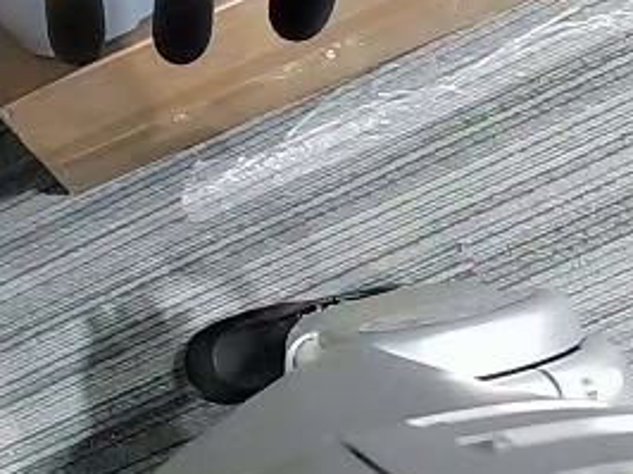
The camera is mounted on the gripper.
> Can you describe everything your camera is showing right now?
I'm looking down at a grey floor covering with dark streaky lines. A smooth grey and white robotic part with a black rounded end fills the lower right, and three black fingertips reach in from the top. Behind those fingertips is a brown box-like object, with a crinkled strip of clear plastic lying next to it.
> What's the depth to the spot at pixel 60,110? Use a full sentence.
The camera is separated from the spot at pixel 60,110 by 42.9cm.
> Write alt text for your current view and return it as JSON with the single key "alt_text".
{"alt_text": "Black robot fingertips beside a brown box and clear plastic, above a grey streaked floor"}
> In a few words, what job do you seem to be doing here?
Possibly handling a brown box; it's unclear
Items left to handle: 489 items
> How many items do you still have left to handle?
489 items
> I want to know how far the grey striped carpet near 577,51 is from the camera. Use a full sentence.
The camera sees the grey striped carpet near 577,51 at a depth of 61.2cm.
> What's nearer the camera in this picture, the spot at pixel 608,291 or the spot at pixel 13,65? Use a full sentence.
Of the spot at pixel 608,291 and the spot at pixel 13,65, the shallower in depth is the spot at pixel 13,65.
